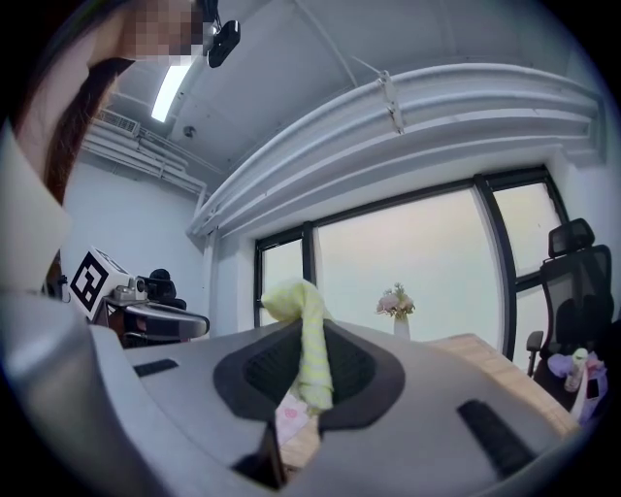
The range from the camera to the spot at pixel (260, 313) is 1.81 meters.
From the lens, the spot at pixel (191, 155) is about 1.89 meters away.
Between the spot at pixel (296, 300) and the spot at pixel (249, 150), the one more in the foreground is the spot at pixel (296, 300).
Relative to the camera, the spot at pixel (226, 215) sits at a depth of 1.73 meters.
The segment joining the spot at pixel (191, 155) and the spot at pixel (260, 313) has a length of 2.89 meters.
Of the spot at pixel (400, 120) and the spot at pixel (278, 163), the camera is closer to the spot at pixel (400, 120).
